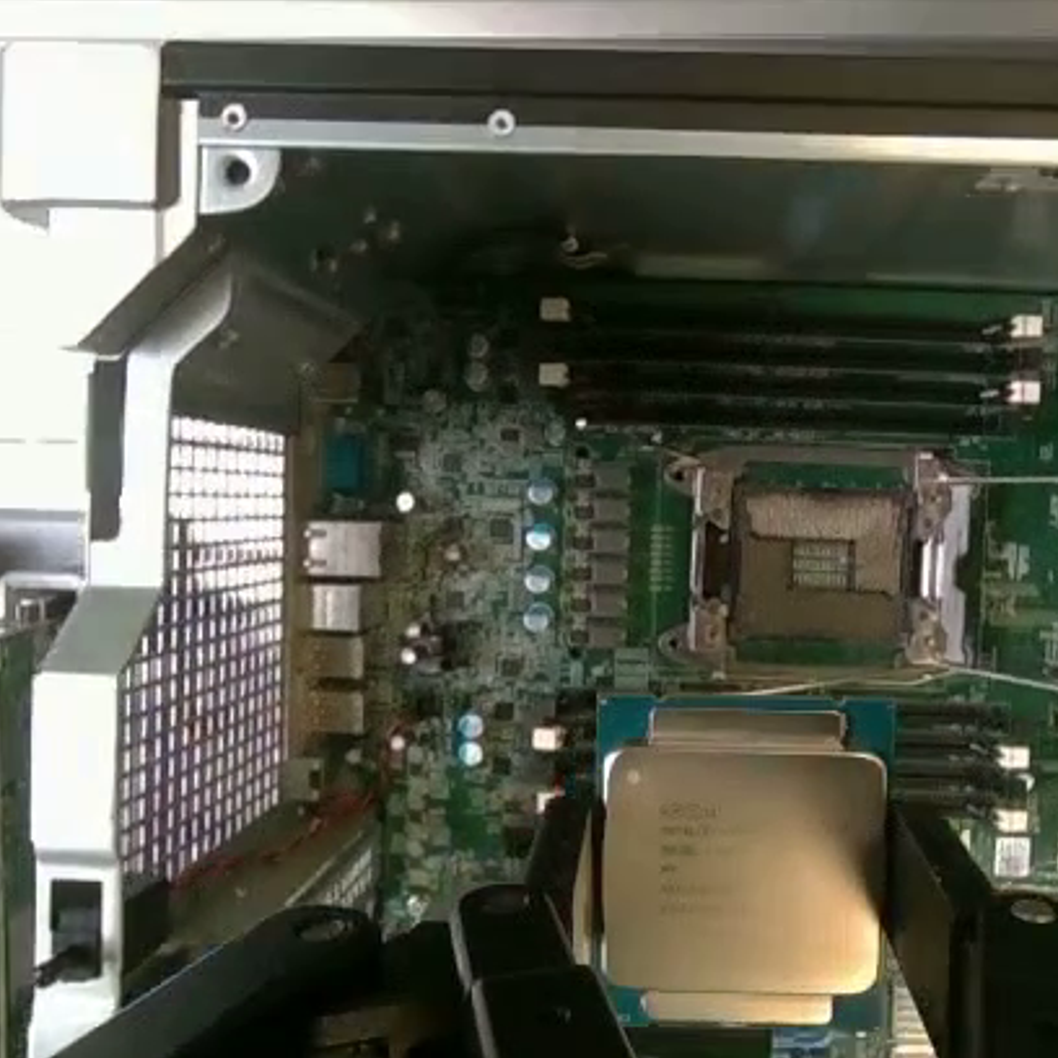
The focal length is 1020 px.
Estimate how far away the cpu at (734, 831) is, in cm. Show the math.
Physical size ≈ 4.3 cm
Edge pixels: (729, 1023), (739, 699)
Size in pixels = √((739 - 729)² + (1023 - 699)²) = 324 px
Distance = focal length × physical size / size in pixels = 1020 × 4.3 / 324 = 13.5 cm
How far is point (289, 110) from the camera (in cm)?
19.0
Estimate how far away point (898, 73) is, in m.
0.183
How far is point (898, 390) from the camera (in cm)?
33.4
